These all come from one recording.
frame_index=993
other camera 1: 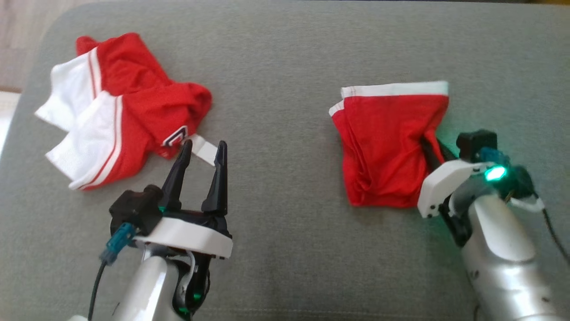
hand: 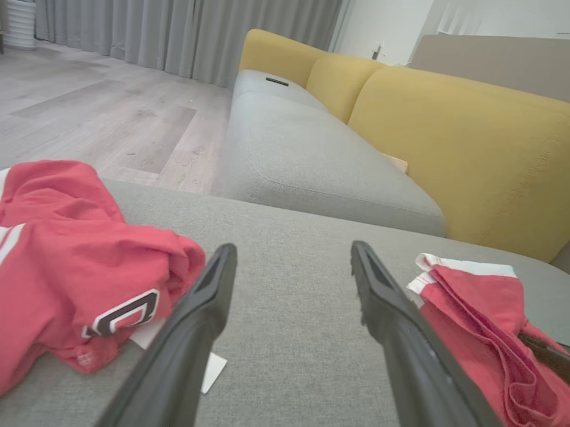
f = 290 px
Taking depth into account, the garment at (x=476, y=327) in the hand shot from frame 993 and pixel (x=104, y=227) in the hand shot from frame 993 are 11.4 in apart.
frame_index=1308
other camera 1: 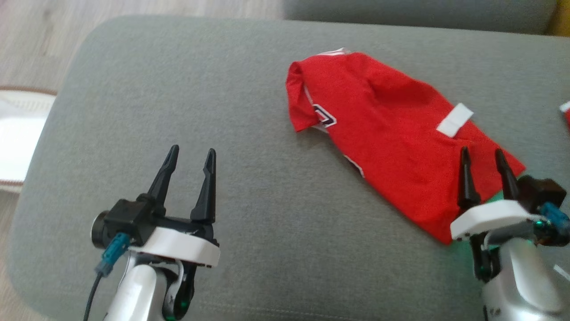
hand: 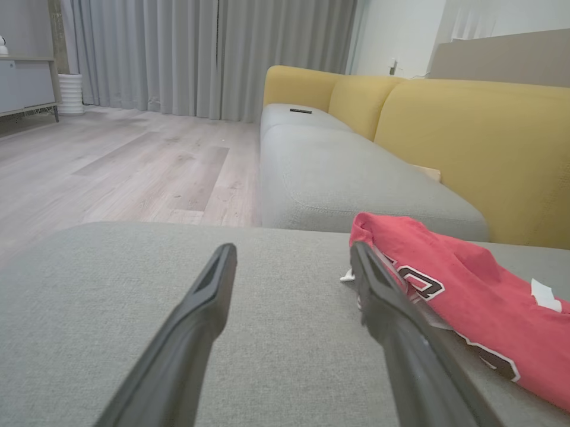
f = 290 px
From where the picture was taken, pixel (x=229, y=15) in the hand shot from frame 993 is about 123.6 in away.
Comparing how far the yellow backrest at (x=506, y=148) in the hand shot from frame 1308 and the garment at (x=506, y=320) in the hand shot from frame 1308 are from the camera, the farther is the yellow backrest.
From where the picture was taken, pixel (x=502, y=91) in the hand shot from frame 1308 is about 33.7 in away.
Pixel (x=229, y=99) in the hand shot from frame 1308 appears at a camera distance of 140.2 in.
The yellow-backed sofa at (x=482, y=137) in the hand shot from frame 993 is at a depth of 30.1 in.
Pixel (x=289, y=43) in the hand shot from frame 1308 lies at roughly 132.5 in from the camera.
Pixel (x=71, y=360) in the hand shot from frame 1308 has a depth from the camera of 8.6 in.
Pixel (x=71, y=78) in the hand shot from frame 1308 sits 104.9 in from the camera.
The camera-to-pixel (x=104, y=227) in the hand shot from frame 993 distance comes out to 8.1 in.
